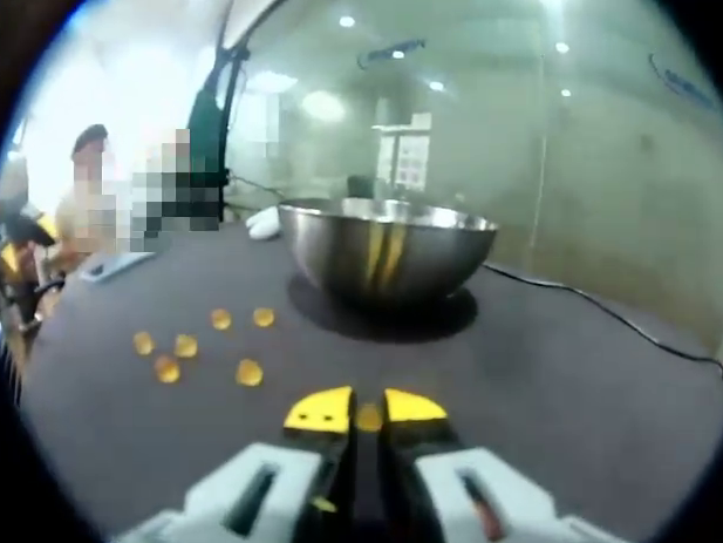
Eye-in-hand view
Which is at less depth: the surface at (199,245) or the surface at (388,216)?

surface at (388,216)

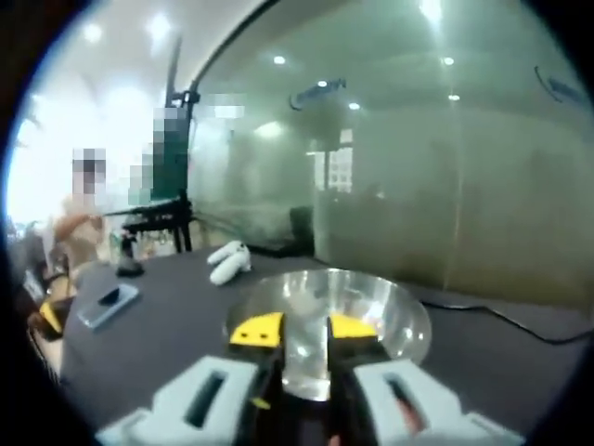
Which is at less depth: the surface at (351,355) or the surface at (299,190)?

surface at (351,355)

